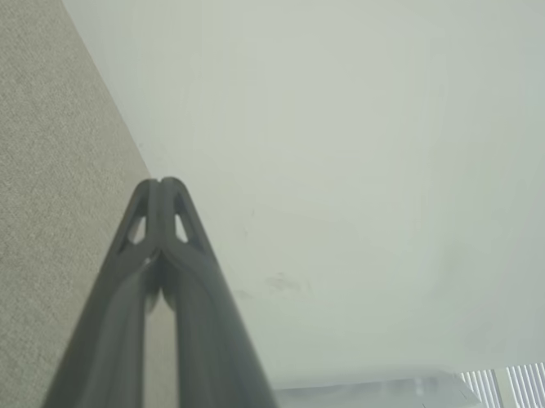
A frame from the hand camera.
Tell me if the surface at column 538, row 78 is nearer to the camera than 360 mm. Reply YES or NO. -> NO
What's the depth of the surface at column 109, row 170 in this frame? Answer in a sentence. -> It's about 343 mm away.
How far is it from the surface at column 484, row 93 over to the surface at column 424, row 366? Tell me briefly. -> About 819 mm.
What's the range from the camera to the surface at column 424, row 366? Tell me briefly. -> Approximately 1238 mm.
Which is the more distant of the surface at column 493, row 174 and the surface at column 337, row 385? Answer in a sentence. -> The surface at column 337, row 385 is farther.
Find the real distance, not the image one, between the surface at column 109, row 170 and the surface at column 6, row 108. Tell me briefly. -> Straight line: 131 mm.
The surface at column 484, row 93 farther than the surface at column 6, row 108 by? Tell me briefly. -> About 479 mm further away.
